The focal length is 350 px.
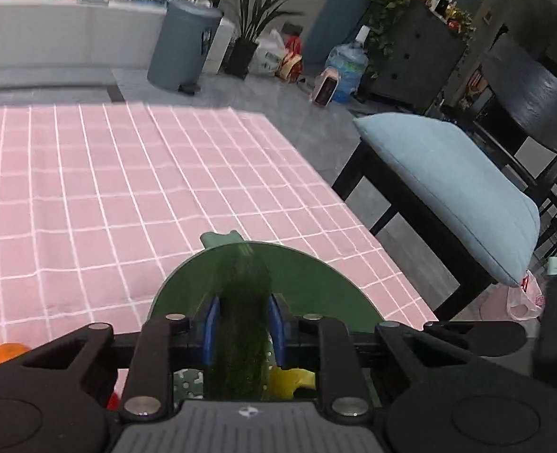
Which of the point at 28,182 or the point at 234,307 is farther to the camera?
the point at 28,182

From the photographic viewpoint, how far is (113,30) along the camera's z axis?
129.0 cm

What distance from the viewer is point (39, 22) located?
104.9 centimetres

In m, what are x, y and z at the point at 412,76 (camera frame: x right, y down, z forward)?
(1.205, -1.297, 2.747)

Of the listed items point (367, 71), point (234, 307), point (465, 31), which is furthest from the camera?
point (465, 31)

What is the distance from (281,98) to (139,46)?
0.90 metres

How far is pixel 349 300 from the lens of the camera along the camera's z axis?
28.6 centimetres

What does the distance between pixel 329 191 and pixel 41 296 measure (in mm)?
440

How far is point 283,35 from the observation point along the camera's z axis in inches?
85.03

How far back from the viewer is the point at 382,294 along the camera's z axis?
1.419ft

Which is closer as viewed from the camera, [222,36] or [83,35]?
[83,35]

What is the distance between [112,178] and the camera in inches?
14.55

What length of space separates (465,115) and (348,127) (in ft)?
4.17

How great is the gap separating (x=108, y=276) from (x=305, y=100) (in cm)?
208.2

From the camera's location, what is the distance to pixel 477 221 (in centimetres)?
53.9

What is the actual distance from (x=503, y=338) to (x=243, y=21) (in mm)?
2017

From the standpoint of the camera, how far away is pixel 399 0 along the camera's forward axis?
2.12m

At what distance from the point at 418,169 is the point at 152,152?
454 mm

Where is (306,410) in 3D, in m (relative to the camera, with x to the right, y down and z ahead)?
(0.006, 0.035, 0.061)

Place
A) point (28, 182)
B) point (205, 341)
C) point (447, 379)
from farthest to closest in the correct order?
point (28, 182), point (205, 341), point (447, 379)

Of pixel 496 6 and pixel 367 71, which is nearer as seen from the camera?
pixel 367 71

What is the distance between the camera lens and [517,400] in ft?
0.18

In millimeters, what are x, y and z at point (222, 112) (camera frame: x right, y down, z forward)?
(-97, -201, 597)
